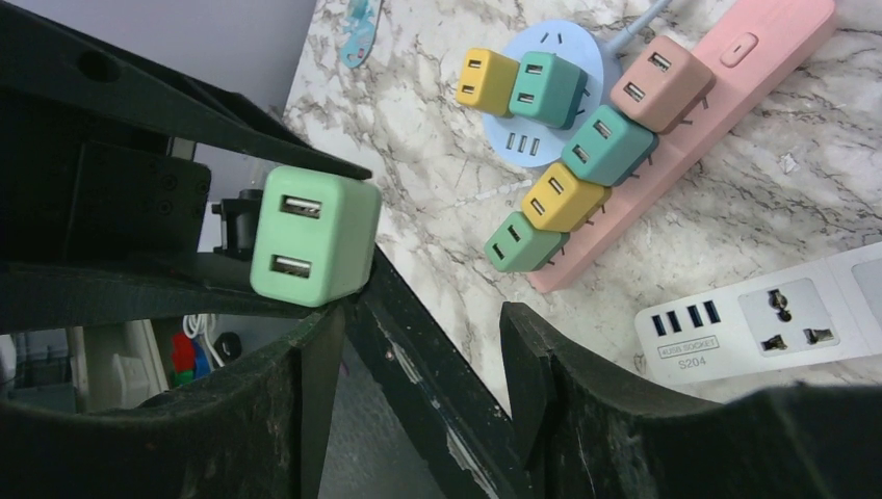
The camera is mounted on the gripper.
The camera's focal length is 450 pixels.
### Which is nearer the left edge of the frame, the white power strip located at (795,317) or the plug located at (319,207)?
[1] the white power strip [2] the plug
[2] the plug

### A crop window starts centred on the image; to bring it closer to the white power strip located at (795,317), should it slide left or right?
[1] right [2] left
[1] right

